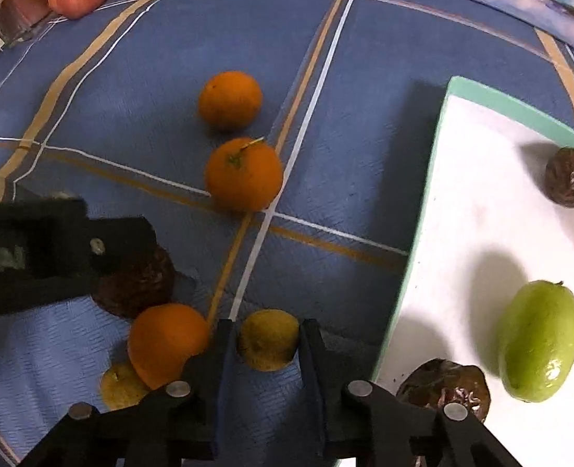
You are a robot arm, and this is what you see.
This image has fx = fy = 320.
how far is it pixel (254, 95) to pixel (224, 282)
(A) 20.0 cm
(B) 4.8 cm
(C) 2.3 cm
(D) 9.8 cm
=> (D)
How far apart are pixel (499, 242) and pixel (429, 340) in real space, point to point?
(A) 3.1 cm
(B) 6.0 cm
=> (B)
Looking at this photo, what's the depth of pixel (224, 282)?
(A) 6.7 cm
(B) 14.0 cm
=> (B)
